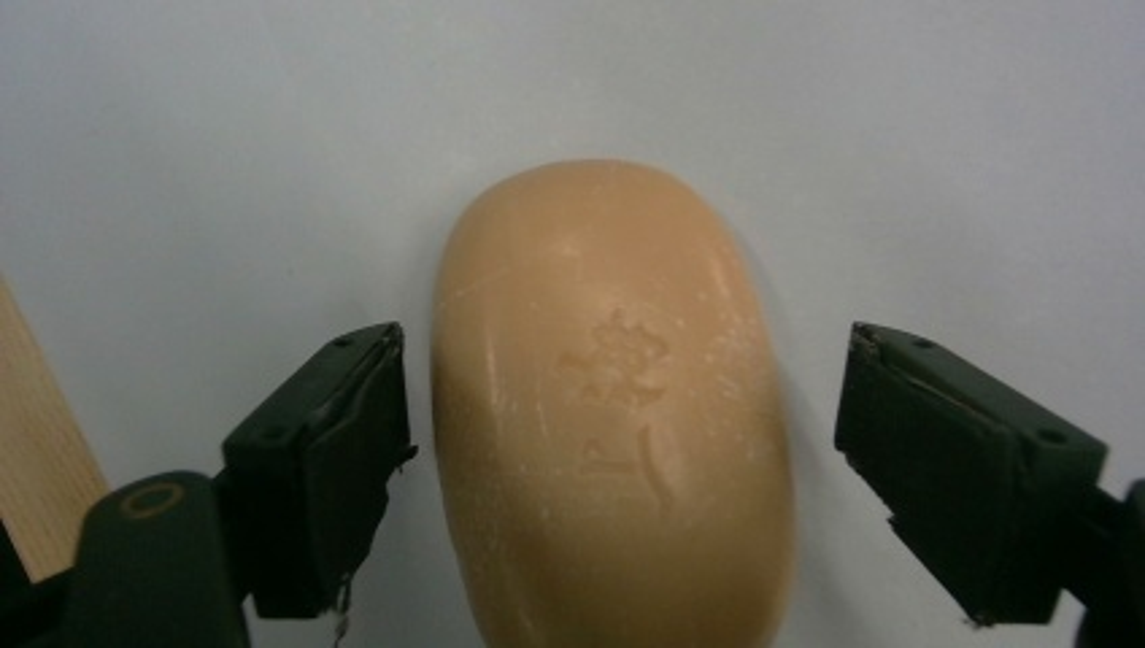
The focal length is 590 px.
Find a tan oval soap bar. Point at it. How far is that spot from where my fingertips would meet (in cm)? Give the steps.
Where the fingertips would meet: pixel (617, 368), depth ≈ 11.2 cm
Tan oval soap bar: pixel (608, 422), depth ≈ 7.7 cm
Forward = object depth − fingertip depth = 7.7 − 11.2 = -3.5 cm
Right of the fingertips ≈ -0.4 cm
Down from the fingertips ≈ 0.5 cm
Total distance = √(forward² + right² + down²) = √((-3.5)² + (-0.4)² + 0.5²) = 3.6 cm
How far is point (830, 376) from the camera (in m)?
0.118
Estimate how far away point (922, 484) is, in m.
0.075
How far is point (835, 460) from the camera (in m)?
0.116
